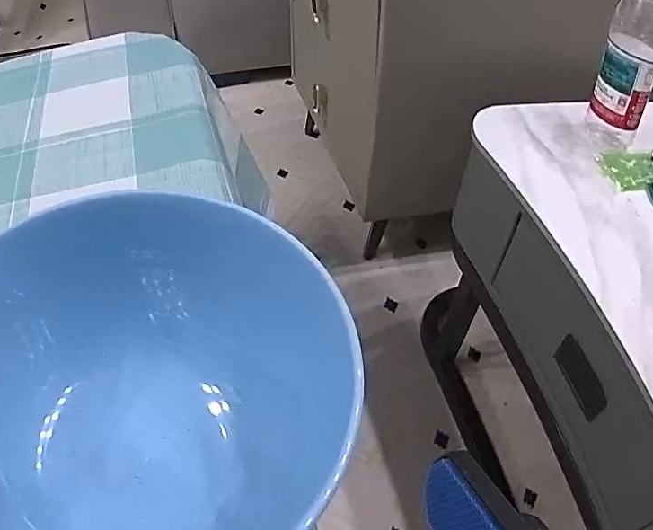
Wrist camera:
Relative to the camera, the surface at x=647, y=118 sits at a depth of 24.9 inches.
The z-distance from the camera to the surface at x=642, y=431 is 14.9 inches.
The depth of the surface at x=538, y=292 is 20.0 inches.
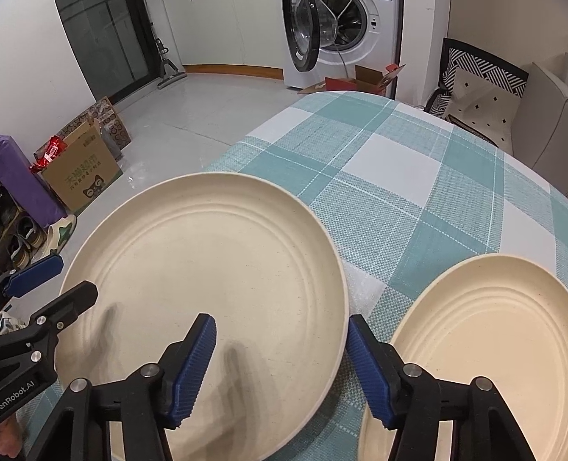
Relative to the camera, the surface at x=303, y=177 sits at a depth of 8.5 inches.
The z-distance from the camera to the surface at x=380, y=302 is 5.7 inches.
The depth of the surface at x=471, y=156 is 8.8 inches.
